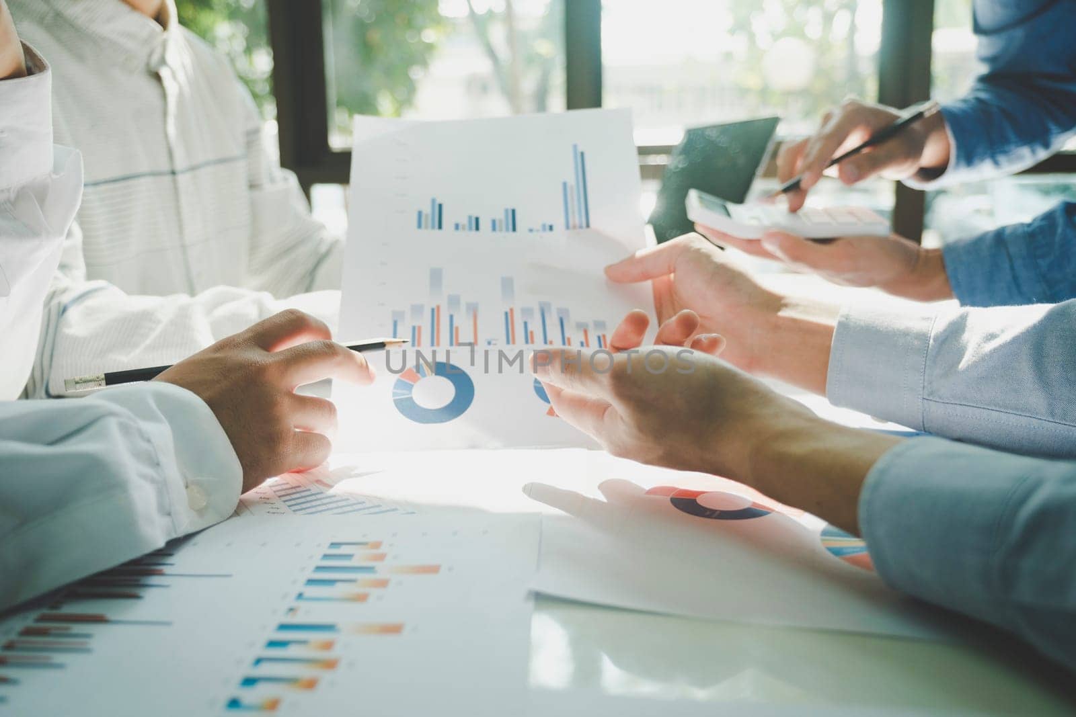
Q: What's the camera depth reading for the white shirt cuff located at <185, 451> (inches)? Digits only.
A: 17.3
Q: What distance separates point <164, 279> from the camera (inches)? Digits only.
A: 33.6
Q: what is distance of the black pen located at <157, 371> to the camera
I need it in inches. Digits only.
A: 20.2
Q: Depth of point <1047, 252> minus depth of point <397, 265> (inches)? Digits only.
A: 4.1
Q: Is distance camera to the document with bar chart located at <482, 271> smaller than 16 in?
A: no
Q: For this image, determine the depth of the white calculator. I need it in inches. Digits only.
A: 28.6
Q: How distant is the white shirt cuff located at <185, 451> from point <301, 249> (inches)? Digits only.
A: 19.9
Q: Distance of point <301, 249> from the lens (inches)? Digits only.
A: 36.0
